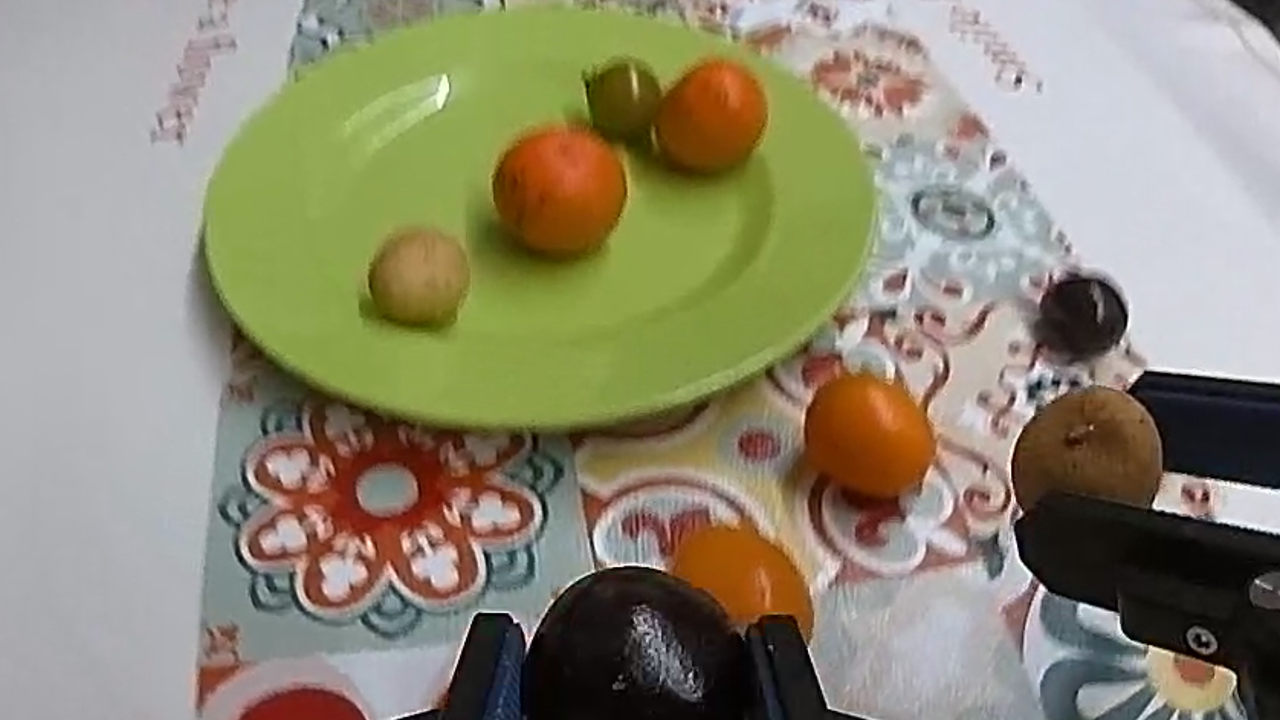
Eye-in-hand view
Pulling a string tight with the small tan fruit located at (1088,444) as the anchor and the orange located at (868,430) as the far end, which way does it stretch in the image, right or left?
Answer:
left
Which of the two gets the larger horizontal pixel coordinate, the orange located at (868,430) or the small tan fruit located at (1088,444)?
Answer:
the small tan fruit
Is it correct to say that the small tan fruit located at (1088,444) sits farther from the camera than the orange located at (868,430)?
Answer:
no
